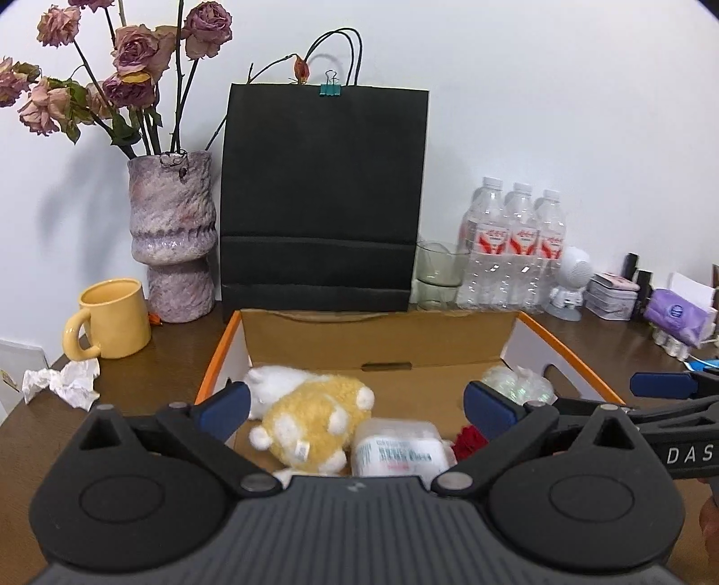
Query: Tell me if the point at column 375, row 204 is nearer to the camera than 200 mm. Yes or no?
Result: No
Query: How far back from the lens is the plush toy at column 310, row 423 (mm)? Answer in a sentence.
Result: From the lens, the plush toy at column 310, row 423 is about 199 mm away.
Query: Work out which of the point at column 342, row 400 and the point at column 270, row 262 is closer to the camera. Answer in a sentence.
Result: The nearer to the camera, of the point at column 342, row 400 and the point at column 270, row 262, is the point at column 342, row 400.
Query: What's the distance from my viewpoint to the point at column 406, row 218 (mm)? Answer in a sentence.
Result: From the viewpoint of this photo, the point at column 406, row 218 is 410 mm away.
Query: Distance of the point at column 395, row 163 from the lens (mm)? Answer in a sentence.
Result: The camera depth at the point at column 395, row 163 is 384 mm.
